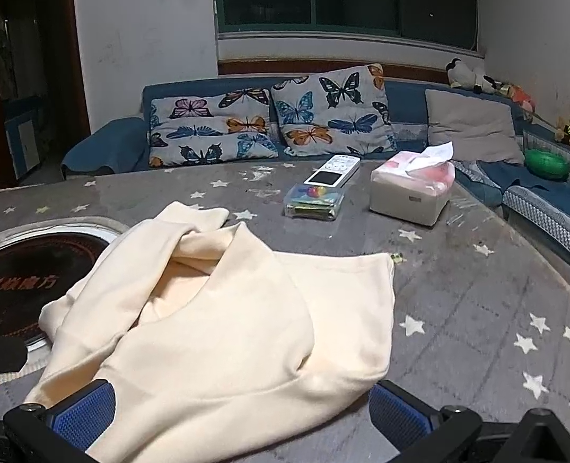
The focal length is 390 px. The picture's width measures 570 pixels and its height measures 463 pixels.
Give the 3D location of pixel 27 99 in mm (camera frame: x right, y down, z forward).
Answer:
(-2350, -1348, 3001)

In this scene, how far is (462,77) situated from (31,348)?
256.3cm

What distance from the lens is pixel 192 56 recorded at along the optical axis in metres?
2.050

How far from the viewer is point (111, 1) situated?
1.815m

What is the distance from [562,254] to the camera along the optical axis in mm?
1252

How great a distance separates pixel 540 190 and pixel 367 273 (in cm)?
169.6

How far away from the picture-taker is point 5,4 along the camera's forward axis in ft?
8.847

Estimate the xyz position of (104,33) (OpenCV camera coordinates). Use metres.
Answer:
(-0.978, -1.180, 1.893)

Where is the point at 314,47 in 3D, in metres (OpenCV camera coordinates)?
(0.228, -1.267, 2.512)

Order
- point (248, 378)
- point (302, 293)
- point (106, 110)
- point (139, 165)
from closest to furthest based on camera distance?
point (248, 378), point (302, 293), point (139, 165), point (106, 110)

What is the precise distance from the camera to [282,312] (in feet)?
0.891

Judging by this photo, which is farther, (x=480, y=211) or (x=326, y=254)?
(x=480, y=211)

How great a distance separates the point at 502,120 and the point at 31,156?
373.9cm

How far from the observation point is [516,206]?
60.74 inches

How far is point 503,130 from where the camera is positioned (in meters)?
2.069

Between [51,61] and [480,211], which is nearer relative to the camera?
[480,211]

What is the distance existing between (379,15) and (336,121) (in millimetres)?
1397

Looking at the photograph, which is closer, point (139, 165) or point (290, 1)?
point (139, 165)

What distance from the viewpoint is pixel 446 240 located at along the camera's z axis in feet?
1.418

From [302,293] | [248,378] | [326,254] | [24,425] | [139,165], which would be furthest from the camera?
[139,165]

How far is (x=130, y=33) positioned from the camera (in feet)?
6.312

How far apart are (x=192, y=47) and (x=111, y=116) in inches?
24.33

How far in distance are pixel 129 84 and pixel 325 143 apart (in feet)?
3.805
